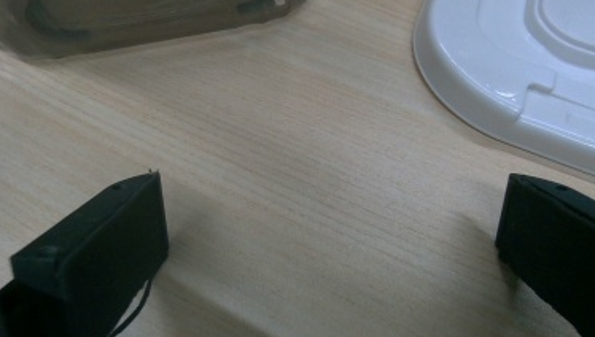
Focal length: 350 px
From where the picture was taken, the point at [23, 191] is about 4.2 inches away.
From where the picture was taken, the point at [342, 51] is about 5.3 inches away.
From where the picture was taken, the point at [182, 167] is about 4.4 inches away.
